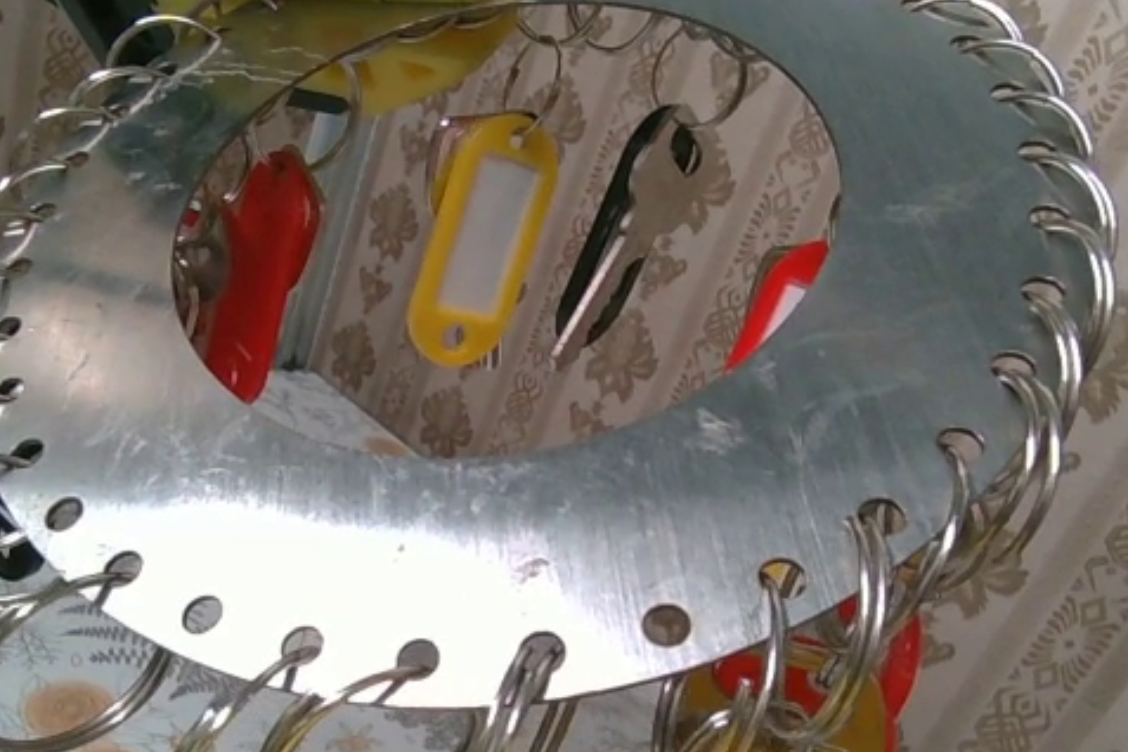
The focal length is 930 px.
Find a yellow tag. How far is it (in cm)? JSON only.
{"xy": [504, 166], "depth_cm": 17.2}
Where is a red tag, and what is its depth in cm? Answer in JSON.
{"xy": [273, 225], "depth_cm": 15.8}
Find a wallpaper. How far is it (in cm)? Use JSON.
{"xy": [1081, 722], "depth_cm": 52.2}
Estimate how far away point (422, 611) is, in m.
0.086
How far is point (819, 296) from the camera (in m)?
0.099
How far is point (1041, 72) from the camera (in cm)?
11.2
